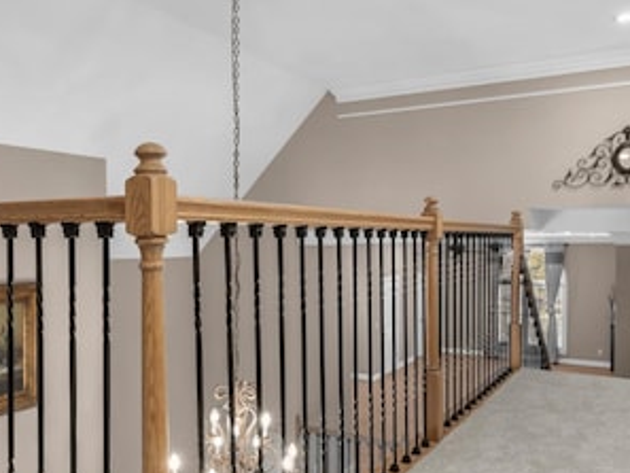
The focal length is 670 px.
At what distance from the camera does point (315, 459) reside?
888 cm

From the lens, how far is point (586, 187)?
19.8 ft

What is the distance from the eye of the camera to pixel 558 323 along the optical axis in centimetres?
1128

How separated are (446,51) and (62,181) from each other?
3.41m

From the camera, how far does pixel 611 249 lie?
1087 cm

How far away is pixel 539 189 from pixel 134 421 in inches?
168

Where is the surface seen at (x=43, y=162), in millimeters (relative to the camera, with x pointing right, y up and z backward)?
(-2134, 582, -5170)

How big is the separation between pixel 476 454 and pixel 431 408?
0.29m

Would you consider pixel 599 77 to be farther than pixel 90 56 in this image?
Yes

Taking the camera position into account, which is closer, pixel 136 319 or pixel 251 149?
pixel 136 319

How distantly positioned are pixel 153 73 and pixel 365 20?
5.74 feet

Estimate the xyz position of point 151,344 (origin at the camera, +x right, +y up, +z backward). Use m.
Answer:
(-0.36, -0.23, -1.44)

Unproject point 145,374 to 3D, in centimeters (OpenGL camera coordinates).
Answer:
(-37, -30, -144)

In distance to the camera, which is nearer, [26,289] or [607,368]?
[26,289]

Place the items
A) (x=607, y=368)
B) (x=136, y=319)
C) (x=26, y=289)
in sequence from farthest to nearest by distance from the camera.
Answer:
(x=607, y=368) → (x=136, y=319) → (x=26, y=289)

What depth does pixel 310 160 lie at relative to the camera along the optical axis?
24.0 feet

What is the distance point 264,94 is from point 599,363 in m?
7.30

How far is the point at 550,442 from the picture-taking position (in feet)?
10.3

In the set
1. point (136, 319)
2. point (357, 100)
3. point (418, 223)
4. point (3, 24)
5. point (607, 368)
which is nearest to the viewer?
point (418, 223)

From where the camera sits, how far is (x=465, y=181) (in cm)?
653

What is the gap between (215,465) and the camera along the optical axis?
3.79 meters

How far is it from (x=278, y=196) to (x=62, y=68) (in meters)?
3.12

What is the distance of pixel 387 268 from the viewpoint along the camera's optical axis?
803 cm
